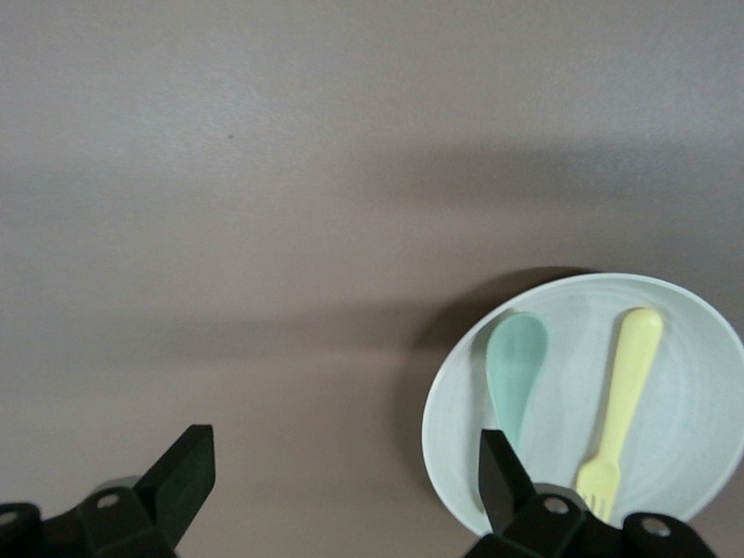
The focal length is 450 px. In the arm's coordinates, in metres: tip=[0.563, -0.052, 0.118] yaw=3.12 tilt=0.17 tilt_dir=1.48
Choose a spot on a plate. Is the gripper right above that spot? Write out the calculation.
Plate: at (682, 448)
Going straight down, the gripper lands at: (360, 335)
Offset right in the picture ≈ 0.213 m
Offset up in the picture ≈ -0.084 m
Picture right, in the arm's axes = (cos(yaw), sin(yaw)) = (cos(3.12), sin(3.12)) = (-1.000, 0.022)
Picture up, in the arm's axes = (-sin(yaw), cos(yaw)) = (-0.022, -1.000)
Move = offset right · picture right + offset up · picture up = 0.213 · (-1.000, 0.022) + (-0.084) · (-0.022, -1.000) = (-0.211, 0.089) m
Target = tip + move = (0.563, -0.052) + (-0.211, 0.089) = (0.352, 0.037) m
Distance to move = √((-0.211)² + 0.089²) = 0.229 m
Lined up (within 0.02 m)? 0.229 ≥ 0.02, so no
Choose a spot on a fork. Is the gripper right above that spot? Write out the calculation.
Fork: at (598, 479)
Going straight down, the gripper lands at: (360, 335)
Offset right in the picture ≈ 0.157 m
Offset up in the picture ≈ -0.107 m
Picture right, in the arm's axes = (cos(yaw), sin(yaw)) = (cos(3.12), sin(3.12)) = (-1.000, 0.022)
Picture up, in the arm's axes = (-sin(yaw), cos(yaw)) = (-0.022, -1.000)
Move = offset right · picture right + offset up · picture up = 0.157 · (-1.000, 0.022) + (-0.107) · (-0.022, -1.000) = (-0.155, 0.110) m
Target = tip + move = (0.563, -0.052) + (-0.155, 0.110) = (0.408, 0.058) m
Distance to move = √((-0.155)² + 0.110²) = 0.190 m
Lined up (within 0.02 m)? 0.190 ≥ 0.02, so no
